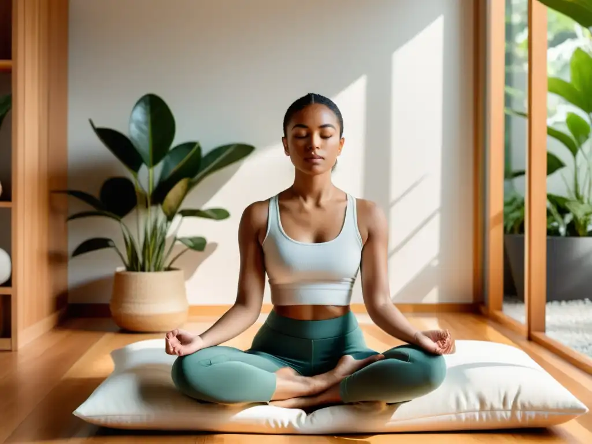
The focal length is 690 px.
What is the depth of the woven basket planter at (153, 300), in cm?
319.1
